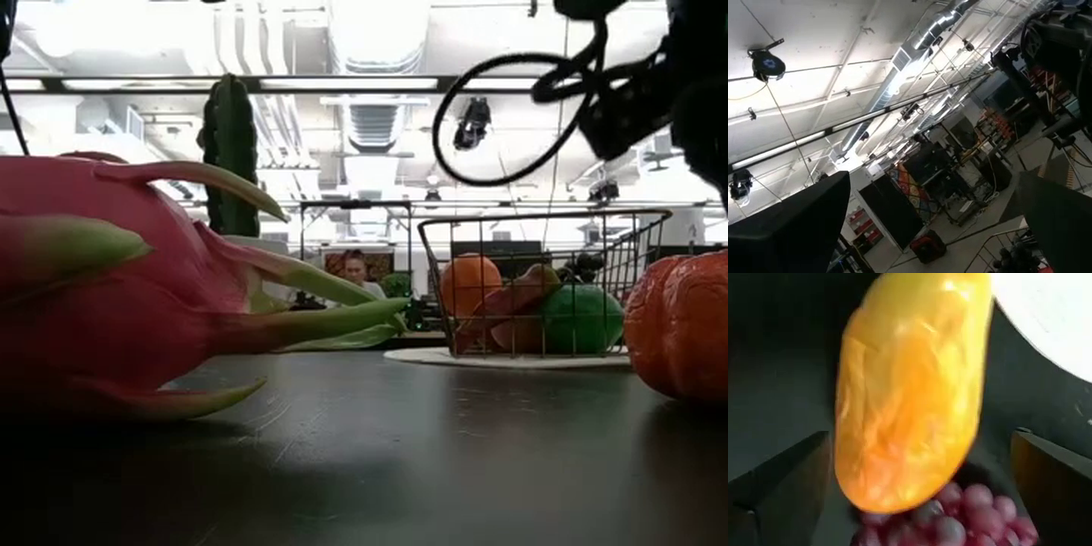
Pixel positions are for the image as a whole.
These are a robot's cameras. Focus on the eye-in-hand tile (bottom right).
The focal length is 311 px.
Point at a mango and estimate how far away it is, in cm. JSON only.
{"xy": [914, 379], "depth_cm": 11.7}
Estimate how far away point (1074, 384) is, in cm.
19.5
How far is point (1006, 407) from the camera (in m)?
0.191
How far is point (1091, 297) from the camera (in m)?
0.172
